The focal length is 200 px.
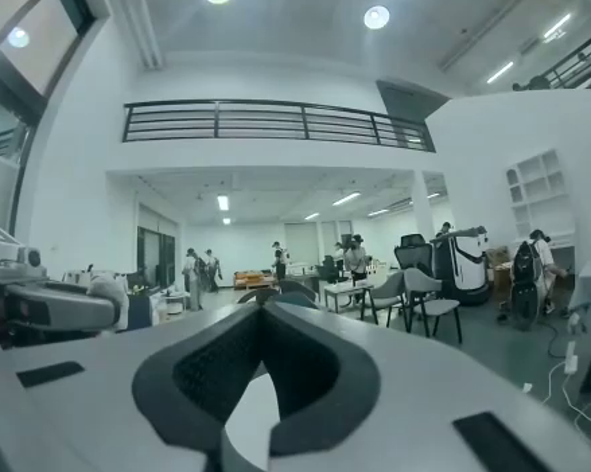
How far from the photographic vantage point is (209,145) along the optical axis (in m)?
2.74

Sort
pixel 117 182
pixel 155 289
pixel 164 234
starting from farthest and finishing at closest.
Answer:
pixel 164 234 → pixel 155 289 → pixel 117 182

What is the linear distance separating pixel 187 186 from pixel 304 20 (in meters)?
4.85

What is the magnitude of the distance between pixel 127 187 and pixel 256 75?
356.5cm

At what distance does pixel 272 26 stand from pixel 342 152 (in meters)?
3.40

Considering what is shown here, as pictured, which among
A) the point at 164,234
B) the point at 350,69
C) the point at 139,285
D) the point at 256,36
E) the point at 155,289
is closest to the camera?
the point at 139,285

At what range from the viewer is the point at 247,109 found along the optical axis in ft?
10.43

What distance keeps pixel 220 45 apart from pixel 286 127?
8.054ft

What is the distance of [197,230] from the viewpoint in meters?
6.18

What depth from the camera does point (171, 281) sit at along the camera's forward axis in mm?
5837

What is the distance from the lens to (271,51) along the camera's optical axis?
3289 millimetres

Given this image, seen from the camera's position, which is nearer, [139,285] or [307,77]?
[139,285]

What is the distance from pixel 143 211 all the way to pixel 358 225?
6.95m

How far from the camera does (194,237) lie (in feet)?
20.12

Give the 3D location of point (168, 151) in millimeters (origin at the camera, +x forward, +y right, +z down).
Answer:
(2545, -1932, -1264)

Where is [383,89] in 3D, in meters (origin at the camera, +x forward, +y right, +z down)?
(5.745, 3.228, -4.865)

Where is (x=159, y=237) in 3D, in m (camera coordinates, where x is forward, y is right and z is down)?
(5.258, -4.008, 0.167)

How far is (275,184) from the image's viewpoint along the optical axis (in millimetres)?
4423

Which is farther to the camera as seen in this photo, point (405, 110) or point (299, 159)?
point (405, 110)

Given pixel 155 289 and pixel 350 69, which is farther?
pixel 155 289

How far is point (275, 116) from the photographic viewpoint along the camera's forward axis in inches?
131.06

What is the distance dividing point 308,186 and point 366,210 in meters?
3.24

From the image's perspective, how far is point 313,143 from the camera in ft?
10.72
